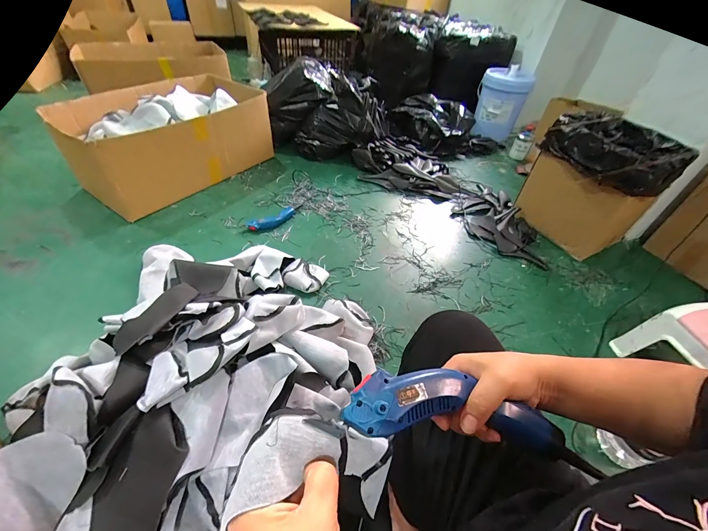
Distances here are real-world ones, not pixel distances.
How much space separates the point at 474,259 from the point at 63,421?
48.71 inches

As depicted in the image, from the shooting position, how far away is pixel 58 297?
0.920 metres

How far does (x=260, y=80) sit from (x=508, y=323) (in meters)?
2.330

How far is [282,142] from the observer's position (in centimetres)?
163.2

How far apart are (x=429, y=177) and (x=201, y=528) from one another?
5.009 feet

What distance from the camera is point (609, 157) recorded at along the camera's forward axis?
3.469 feet

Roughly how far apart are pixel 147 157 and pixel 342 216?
0.772 metres

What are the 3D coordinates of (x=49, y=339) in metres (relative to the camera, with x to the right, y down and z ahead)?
(-0.848, 0.207, 0.852)

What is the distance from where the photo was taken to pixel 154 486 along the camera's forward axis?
0.449m

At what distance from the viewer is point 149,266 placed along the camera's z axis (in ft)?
3.269

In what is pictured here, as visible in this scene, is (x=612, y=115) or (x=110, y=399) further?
(x=612, y=115)

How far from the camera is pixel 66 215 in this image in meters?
1.181

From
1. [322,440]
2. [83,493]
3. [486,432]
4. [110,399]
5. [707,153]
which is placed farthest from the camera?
[707,153]

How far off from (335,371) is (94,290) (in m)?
0.813

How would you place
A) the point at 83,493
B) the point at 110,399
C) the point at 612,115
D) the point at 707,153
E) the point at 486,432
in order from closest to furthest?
the point at 486,432 → the point at 83,493 → the point at 110,399 → the point at 707,153 → the point at 612,115

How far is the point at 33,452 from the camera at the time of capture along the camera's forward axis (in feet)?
1.548

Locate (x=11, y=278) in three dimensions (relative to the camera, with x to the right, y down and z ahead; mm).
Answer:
(-1069, 39, 954)

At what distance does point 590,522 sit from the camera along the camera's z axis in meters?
0.207

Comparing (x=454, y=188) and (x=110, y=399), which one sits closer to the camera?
(x=110, y=399)

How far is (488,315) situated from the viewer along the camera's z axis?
1.021m

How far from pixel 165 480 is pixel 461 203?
148.2 cm

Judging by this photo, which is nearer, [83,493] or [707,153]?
[83,493]

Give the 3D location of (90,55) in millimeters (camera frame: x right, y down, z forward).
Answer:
(-1454, -1162, 1688)
